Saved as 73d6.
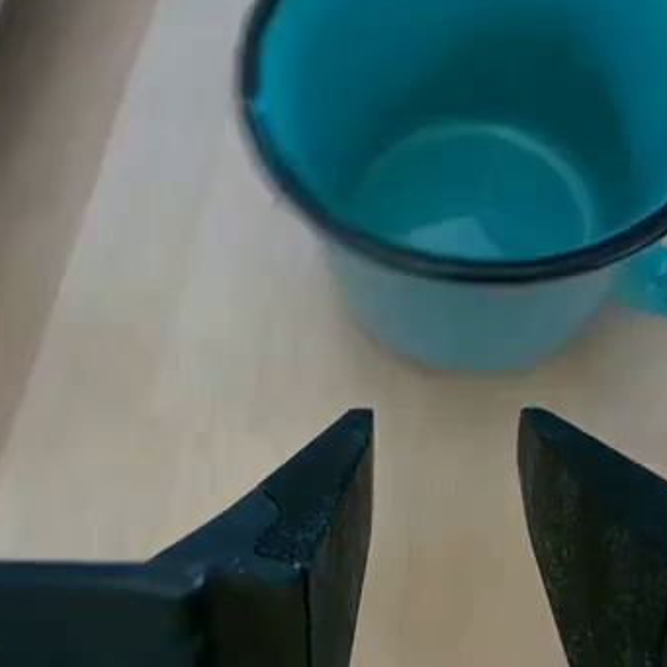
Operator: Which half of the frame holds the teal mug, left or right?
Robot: right
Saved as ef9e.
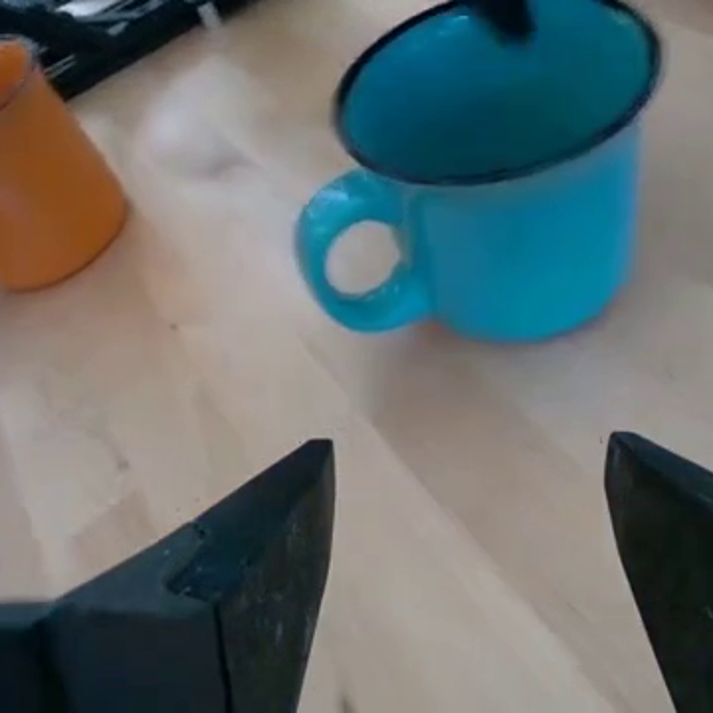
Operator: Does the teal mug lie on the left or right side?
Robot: right
